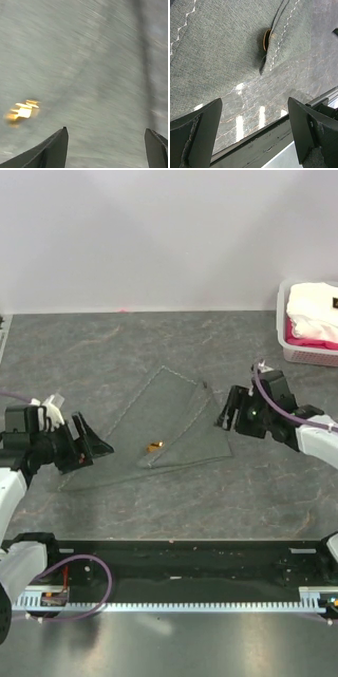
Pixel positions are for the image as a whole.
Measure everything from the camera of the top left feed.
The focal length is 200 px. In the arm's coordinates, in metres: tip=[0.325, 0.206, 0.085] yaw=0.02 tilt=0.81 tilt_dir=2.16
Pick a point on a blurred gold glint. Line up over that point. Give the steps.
Blurred gold glint: at (23, 110)
Spot straight below the gripper: (141, 113)
Gap right in the image ≈ -0.190 m
Gap up in the image ≈ -0.015 m
Image right, in the arm's axes = (cos(yaw), sin(yaw)) = (cos(0.02), sin(0.02)) = (1.000, 0.020)
Image up, in the arm's axes = (-sin(yaw), cos(yaw)) = (-0.020, 1.000)
Move = gap right × image right + gap up × image up = -0.190 × (1.000, 0.020) + (-0.015) × (-0.020, 1.000) = (-0.190, -0.019) m
Goal = tip + move = (0.325, 0.206) + (-0.190, -0.019) = (0.135, 0.187) m
Distance to move = √((-0.190)² + (-0.019)²) = 0.191 m
Lined up to begin with (within 0.02 m)? 0.191 ≥ 0.02, so no
